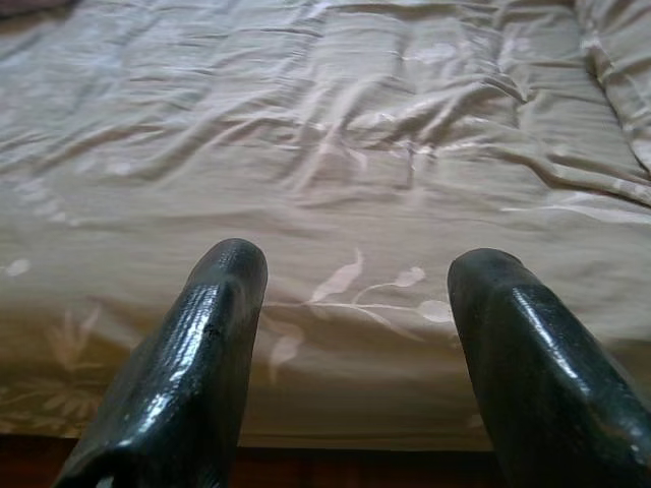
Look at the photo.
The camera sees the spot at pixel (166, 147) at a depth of 0.474 m.
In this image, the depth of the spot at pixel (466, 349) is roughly 0.095 m.
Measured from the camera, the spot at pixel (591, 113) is 0.500 m away.
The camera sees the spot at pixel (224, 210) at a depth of 0.417 m.
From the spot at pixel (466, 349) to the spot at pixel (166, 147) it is 0.460 m.
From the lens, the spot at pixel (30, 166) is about 0.460 m away.
